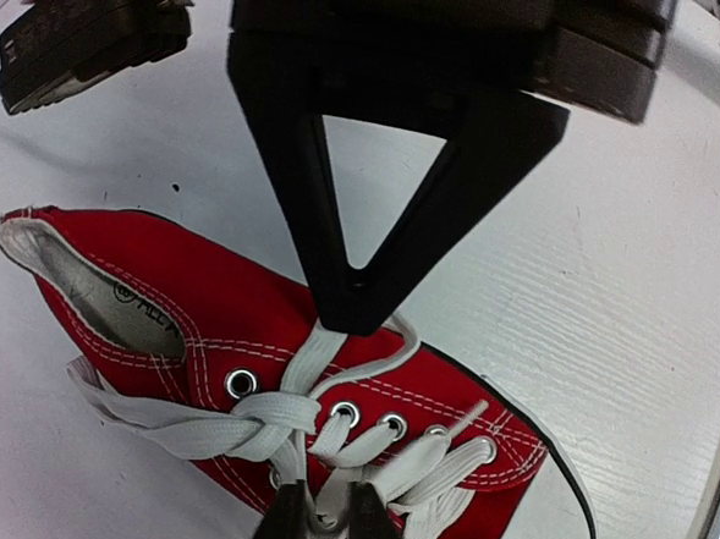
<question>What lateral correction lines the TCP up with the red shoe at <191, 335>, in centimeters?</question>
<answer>left 4.2 centimeters</answer>
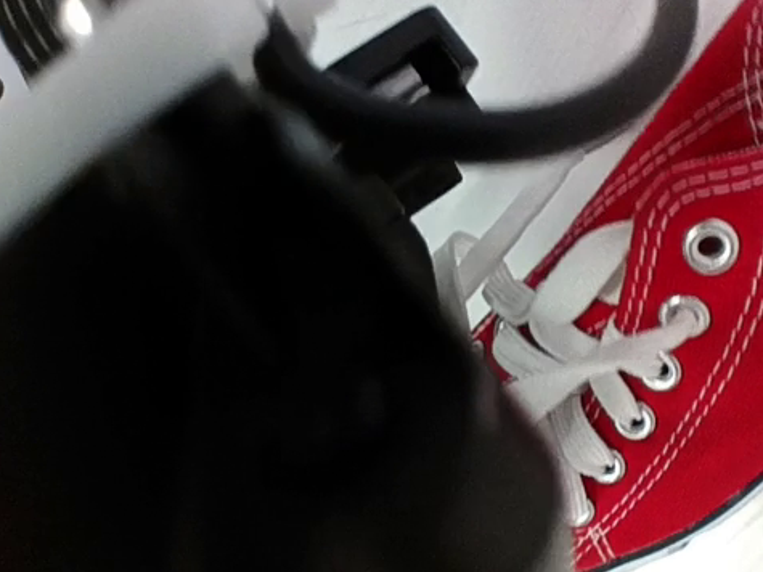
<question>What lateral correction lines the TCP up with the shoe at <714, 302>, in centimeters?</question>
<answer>right 5.8 centimeters</answer>
